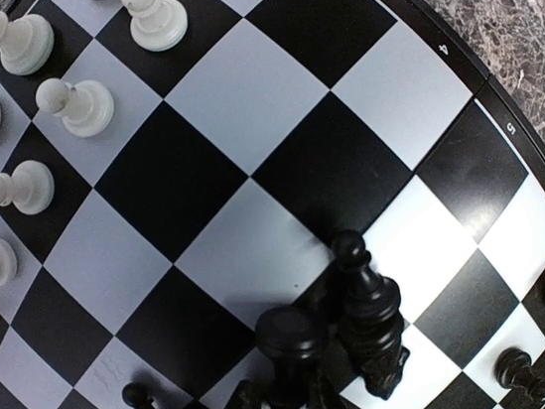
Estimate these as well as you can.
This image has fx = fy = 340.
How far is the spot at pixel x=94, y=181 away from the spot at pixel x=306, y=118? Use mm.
61
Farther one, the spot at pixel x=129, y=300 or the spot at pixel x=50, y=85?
spot at pixel x=129, y=300
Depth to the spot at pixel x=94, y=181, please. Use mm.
87
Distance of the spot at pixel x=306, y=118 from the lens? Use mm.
87
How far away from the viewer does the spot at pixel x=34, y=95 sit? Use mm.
84
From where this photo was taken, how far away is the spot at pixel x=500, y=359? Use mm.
96
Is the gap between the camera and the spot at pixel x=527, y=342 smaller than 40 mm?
No
